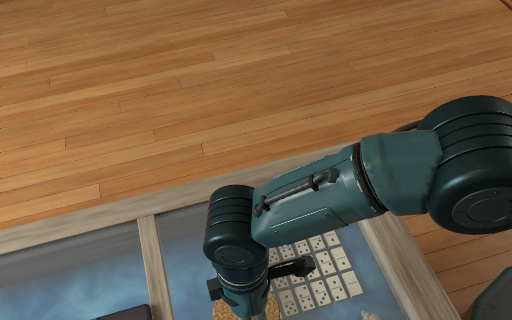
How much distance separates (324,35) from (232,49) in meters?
0.368

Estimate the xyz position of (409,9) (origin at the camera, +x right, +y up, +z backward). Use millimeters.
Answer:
(635, 623, -1971)

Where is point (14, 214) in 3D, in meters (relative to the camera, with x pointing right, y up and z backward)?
(-0.704, -0.159, -1.388)

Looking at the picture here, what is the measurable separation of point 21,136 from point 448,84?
1.472 metres

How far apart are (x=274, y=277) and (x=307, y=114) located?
1.076 m

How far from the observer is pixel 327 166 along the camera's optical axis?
40.6 centimetres

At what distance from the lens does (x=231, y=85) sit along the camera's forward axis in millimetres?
1711

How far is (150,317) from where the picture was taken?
704mm

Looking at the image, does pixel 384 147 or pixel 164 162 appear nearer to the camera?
pixel 384 147

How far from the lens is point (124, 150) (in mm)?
1531

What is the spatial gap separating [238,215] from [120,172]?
3.595 ft

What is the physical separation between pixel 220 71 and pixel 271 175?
0.968 m

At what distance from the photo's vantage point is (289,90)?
168.3 centimetres

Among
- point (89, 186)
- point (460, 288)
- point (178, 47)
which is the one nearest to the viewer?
point (460, 288)

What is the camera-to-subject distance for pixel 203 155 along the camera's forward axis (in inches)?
59.27

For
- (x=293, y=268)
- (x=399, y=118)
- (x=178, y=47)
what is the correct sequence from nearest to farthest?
1. (x=293, y=268)
2. (x=399, y=118)
3. (x=178, y=47)

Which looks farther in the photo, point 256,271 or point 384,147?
point 256,271

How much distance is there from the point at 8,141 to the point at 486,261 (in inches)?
58.82

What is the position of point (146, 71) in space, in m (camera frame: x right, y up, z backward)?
(-0.409, 0.331, -1.779)

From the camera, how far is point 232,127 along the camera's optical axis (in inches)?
62.14

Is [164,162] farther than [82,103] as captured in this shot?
No

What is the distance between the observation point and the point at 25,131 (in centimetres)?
160.2

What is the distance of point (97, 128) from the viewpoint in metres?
1.599
